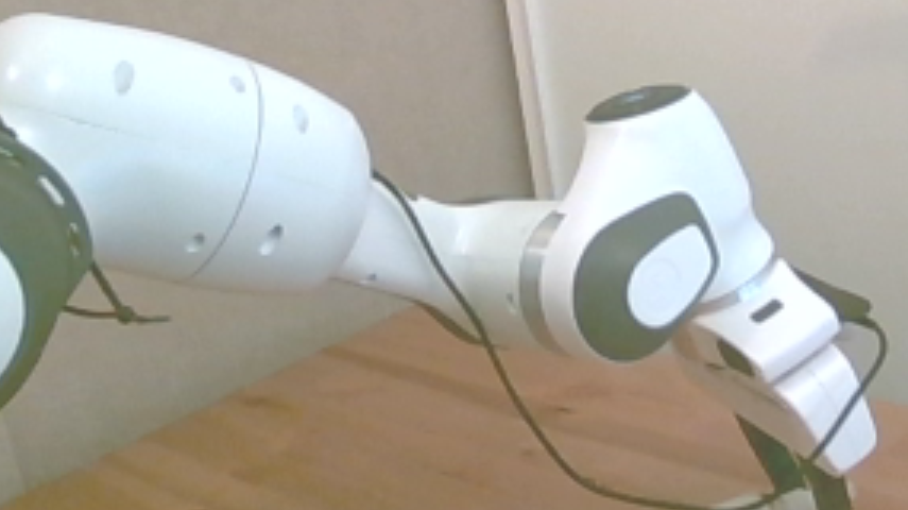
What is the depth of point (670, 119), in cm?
74.3
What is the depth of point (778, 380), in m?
0.761
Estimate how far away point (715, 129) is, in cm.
76.5
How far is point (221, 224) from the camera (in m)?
0.536
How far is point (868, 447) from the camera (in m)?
0.772
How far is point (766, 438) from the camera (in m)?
0.892
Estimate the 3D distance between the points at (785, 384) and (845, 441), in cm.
5.3
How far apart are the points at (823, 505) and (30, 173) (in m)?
0.574
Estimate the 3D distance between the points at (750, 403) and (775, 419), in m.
0.032
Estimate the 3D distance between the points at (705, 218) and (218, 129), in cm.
30.9
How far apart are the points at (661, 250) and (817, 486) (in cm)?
23.7
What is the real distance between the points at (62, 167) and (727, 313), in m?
0.420
